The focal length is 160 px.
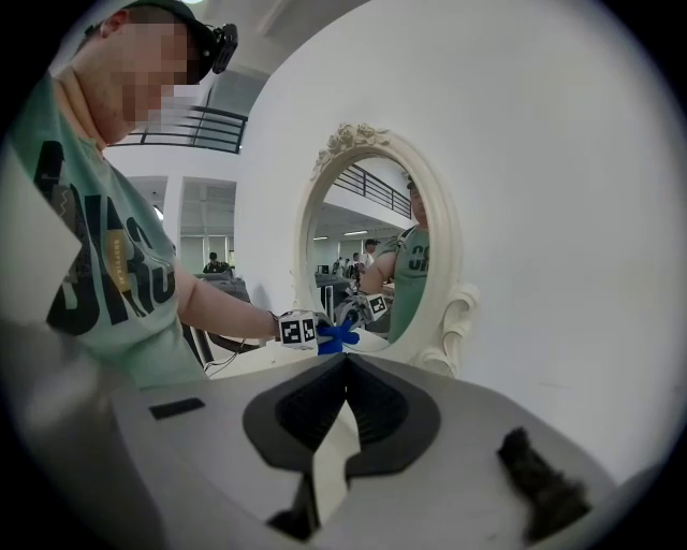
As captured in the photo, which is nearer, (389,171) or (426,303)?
(426,303)

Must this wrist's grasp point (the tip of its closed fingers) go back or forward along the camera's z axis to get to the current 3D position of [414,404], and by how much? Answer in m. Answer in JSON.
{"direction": "back", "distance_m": 0.056}

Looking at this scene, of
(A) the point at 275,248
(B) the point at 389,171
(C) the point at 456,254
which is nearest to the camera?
(C) the point at 456,254

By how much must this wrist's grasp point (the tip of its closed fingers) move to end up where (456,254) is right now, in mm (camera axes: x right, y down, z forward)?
(196, -90, 138)

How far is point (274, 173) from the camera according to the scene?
2.691 ft

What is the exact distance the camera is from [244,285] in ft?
3.06

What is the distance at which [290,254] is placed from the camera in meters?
0.71

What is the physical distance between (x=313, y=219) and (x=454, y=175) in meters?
0.46

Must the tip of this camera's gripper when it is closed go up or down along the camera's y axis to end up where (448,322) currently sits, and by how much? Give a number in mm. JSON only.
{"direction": "down", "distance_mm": 32}

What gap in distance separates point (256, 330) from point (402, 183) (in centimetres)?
49.1

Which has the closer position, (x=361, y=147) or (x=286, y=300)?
(x=361, y=147)

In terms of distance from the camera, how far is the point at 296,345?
0.35 metres

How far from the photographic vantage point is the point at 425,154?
0.27 m

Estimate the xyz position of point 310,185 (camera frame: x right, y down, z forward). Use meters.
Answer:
(-0.118, -0.304, 0.499)

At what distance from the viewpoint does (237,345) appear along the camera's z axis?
78.0 centimetres

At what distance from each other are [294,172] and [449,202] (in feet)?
2.20

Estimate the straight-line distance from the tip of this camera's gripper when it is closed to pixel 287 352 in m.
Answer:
0.65

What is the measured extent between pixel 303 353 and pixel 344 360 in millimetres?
598

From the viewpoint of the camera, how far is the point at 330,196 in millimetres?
519

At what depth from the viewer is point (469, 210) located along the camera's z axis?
0.781ft

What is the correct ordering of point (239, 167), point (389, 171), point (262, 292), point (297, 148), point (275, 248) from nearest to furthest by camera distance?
point (389, 171) < point (297, 148) < point (275, 248) < point (262, 292) < point (239, 167)

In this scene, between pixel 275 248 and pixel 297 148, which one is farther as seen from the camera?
pixel 275 248

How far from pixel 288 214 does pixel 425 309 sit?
2.257 ft

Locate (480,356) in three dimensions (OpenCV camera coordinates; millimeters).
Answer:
(260, 156, 241)

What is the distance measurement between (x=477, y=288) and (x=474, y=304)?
34 millimetres

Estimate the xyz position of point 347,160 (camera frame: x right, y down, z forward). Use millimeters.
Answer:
(4, -336, 417)

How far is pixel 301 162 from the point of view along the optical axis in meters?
0.60
